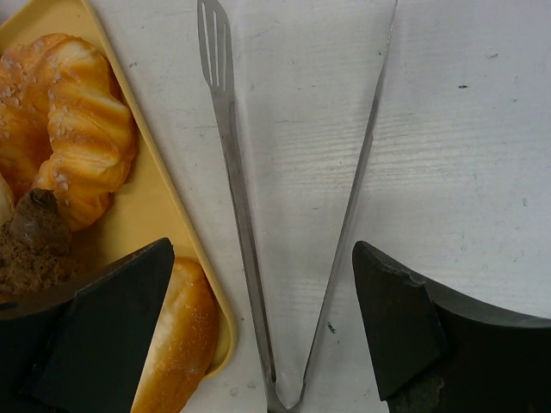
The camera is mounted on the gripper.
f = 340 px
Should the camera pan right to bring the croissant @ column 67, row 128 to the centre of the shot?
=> no
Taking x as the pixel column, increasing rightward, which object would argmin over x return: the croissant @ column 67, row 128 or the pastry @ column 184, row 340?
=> the croissant
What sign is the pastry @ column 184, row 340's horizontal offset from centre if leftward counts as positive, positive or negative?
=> positive
